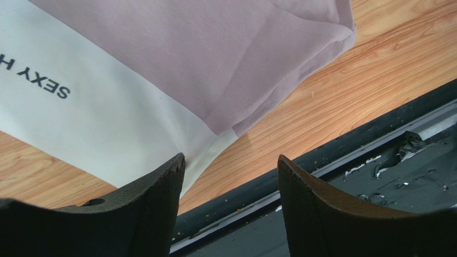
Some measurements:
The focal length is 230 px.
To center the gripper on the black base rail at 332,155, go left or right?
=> The answer is right.
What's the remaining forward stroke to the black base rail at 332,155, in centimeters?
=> The black base rail at 332,155 is 4.6 cm ahead.
